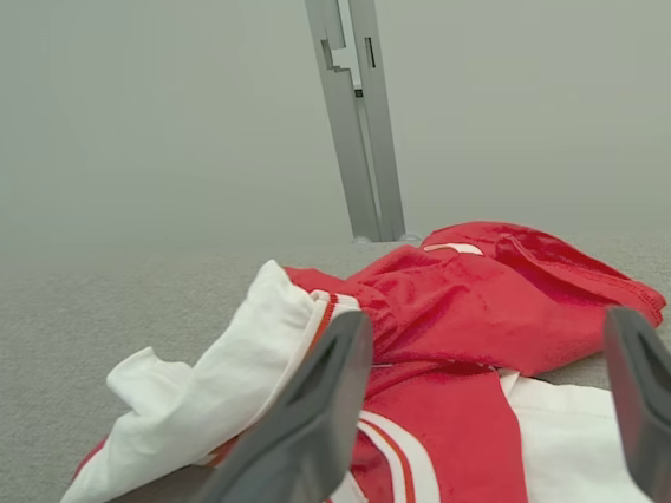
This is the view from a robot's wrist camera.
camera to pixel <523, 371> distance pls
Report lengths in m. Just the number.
0.272
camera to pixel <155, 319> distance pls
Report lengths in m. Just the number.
0.439
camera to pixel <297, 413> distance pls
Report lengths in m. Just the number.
0.087
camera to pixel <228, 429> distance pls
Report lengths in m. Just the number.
0.242
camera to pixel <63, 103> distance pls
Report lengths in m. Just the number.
0.872
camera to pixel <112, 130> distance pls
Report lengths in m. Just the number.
0.872
